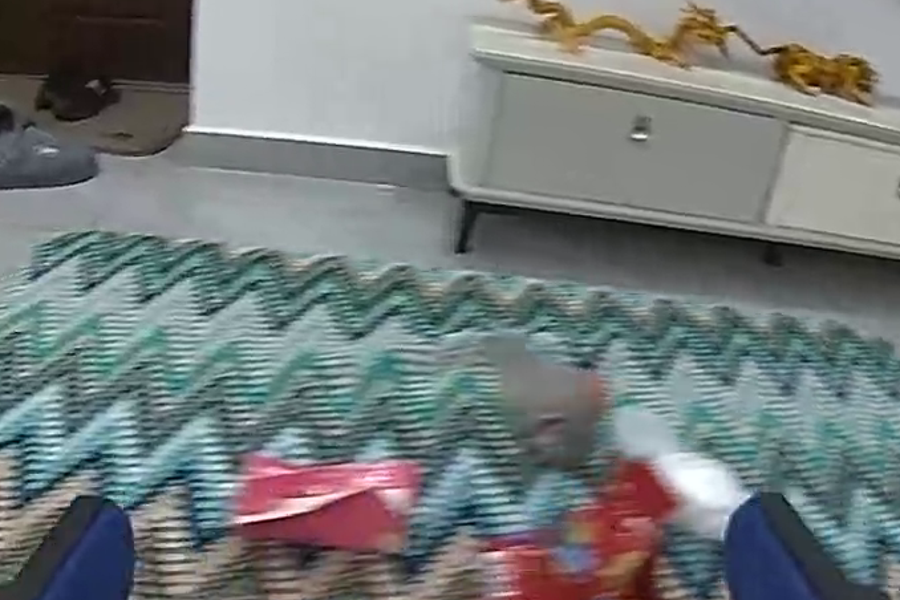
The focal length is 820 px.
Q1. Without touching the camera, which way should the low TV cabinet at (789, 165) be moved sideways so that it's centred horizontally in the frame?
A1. left

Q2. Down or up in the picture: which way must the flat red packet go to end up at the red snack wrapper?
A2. down

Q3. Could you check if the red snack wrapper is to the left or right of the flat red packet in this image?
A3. right

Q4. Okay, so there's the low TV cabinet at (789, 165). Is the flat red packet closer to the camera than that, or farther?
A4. closer

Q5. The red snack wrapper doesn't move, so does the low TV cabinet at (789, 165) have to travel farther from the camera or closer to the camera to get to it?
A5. closer

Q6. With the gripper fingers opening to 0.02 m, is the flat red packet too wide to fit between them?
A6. yep

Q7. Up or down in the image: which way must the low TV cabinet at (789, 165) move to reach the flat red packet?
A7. down

